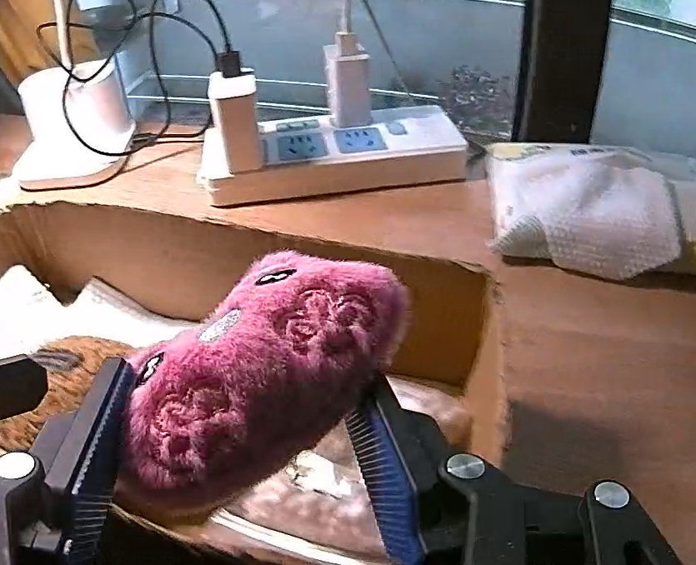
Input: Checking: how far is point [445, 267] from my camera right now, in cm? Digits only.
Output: 20.6
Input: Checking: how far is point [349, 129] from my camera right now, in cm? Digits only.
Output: 36.8
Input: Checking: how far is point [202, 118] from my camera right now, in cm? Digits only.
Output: 43.5
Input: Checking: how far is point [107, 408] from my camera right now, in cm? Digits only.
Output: 9.1
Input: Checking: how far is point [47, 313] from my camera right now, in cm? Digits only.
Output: 24.5
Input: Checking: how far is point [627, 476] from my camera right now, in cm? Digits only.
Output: 20.3
